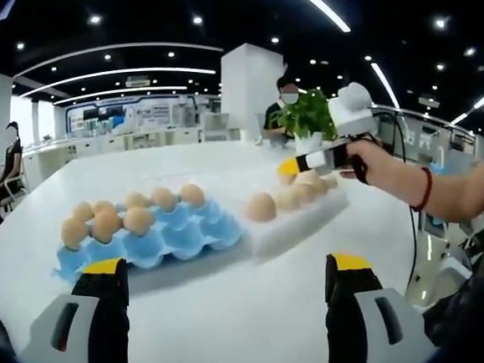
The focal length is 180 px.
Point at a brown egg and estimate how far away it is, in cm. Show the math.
Pixel: (260, 210)
Edges: (260, 192), (260, 222)
Apparent span = 222 − 192 = 30 px
Actual span ≈ 4.2 cm
Distance = focal length × actual span / apparent span = 180 × 4.2 / 30 = 25.2 cm
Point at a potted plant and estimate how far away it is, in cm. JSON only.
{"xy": [306, 120], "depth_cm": 71.7}
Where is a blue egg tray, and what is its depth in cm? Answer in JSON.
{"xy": [180, 232], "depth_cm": 20.8}
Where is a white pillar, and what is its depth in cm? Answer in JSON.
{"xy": [252, 68], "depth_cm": 314.7}
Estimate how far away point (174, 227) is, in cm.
21.9
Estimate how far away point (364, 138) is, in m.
0.198
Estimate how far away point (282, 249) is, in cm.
21.6
